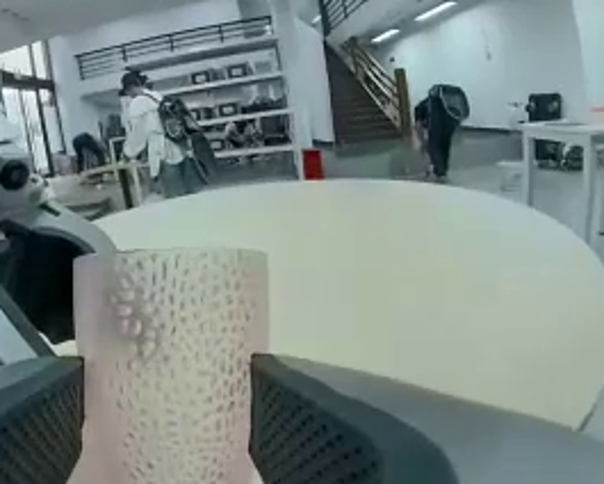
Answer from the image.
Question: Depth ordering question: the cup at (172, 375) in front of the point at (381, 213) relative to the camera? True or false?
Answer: True

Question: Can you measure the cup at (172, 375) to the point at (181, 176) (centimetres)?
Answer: Roughly 296.2 centimetres.

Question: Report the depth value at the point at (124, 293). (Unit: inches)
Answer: Looks like 3.9 inches.

